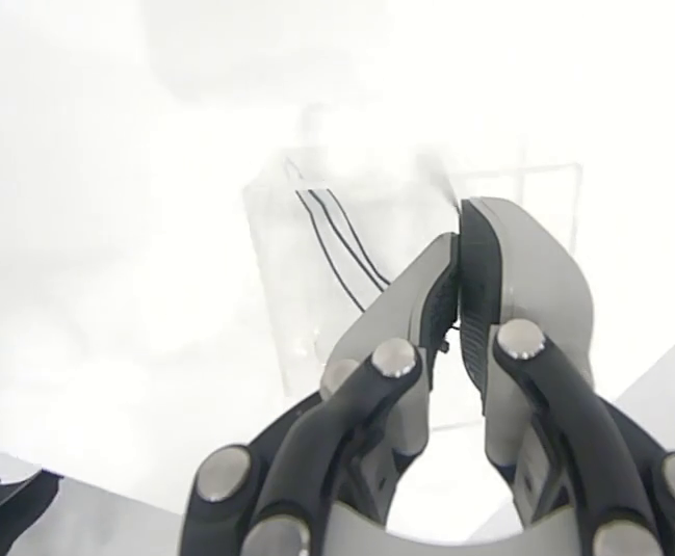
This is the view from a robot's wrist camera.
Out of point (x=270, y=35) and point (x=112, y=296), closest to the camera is point (x=270, y=35).
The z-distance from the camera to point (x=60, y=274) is 188 millimeters.
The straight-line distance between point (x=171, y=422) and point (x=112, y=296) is 59 millimeters.
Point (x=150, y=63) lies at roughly 152 millimeters from the camera.
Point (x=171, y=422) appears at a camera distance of 217 millimeters.
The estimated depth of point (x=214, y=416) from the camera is 215 millimeters.
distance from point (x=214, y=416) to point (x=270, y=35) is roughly 150 millimeters
